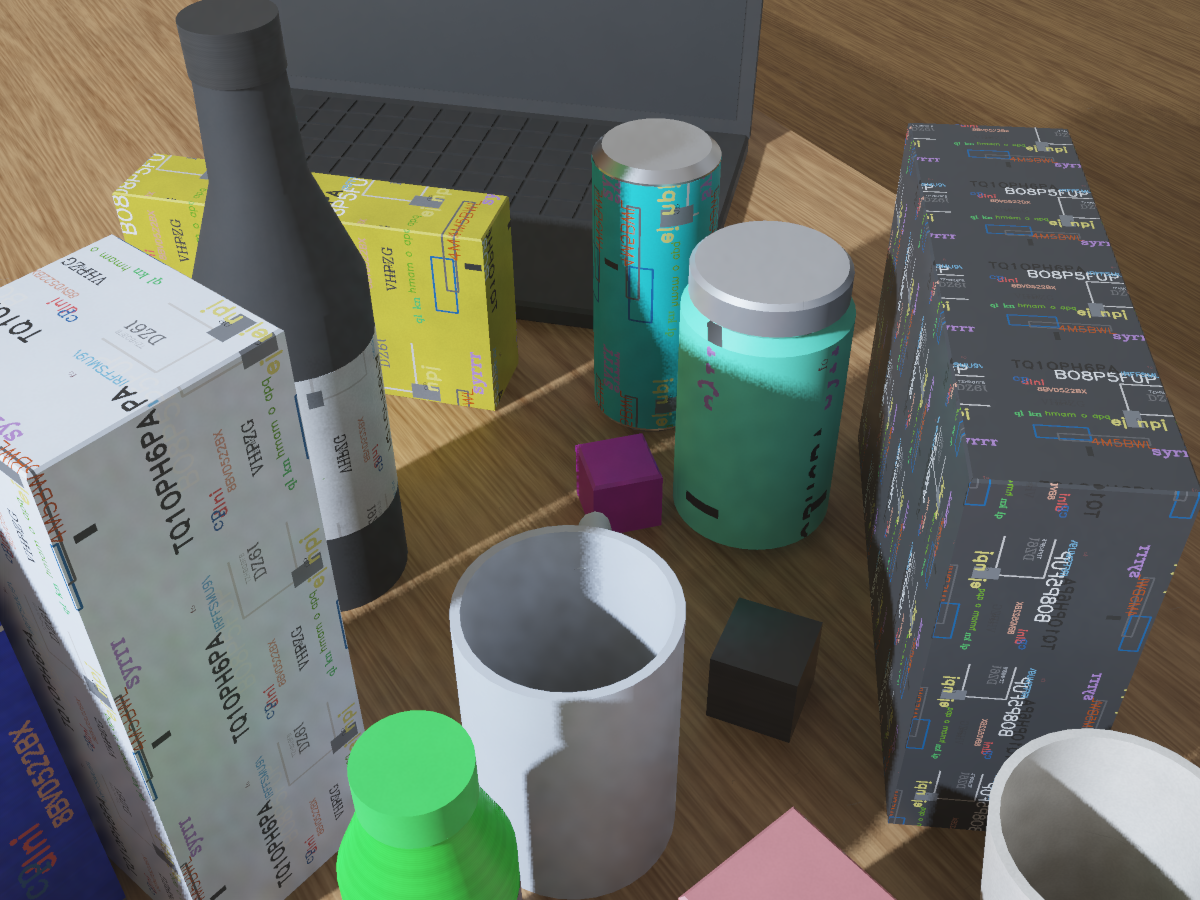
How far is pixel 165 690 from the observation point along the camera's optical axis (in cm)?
33.4

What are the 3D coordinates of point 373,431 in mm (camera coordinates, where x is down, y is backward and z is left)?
(-7, -476, 83)

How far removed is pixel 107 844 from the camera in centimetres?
42.2

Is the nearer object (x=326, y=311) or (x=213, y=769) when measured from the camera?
(x=213, y=769)

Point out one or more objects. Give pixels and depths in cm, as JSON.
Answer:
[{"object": "can", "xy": [646, 260], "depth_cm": 53.5}, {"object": "mug", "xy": [581, 746], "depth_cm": 36.8}]

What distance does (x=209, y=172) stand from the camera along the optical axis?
41.2 centimetres

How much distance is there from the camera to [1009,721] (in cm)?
40.0

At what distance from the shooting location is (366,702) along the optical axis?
0.482 m

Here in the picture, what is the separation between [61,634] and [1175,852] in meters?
0.309

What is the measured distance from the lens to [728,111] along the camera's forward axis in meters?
0.790

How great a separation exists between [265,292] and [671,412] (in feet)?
0.726

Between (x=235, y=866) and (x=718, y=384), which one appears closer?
(x=235, y=866)

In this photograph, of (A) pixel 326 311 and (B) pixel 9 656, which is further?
(A) pixel 326 311

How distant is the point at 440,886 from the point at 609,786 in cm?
8.5

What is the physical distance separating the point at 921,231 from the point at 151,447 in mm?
269

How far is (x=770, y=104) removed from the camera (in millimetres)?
2269

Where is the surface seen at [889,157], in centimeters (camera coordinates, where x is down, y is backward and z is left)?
(-47.7, -212.0, -47.2)

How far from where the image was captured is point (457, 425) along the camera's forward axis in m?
0.604
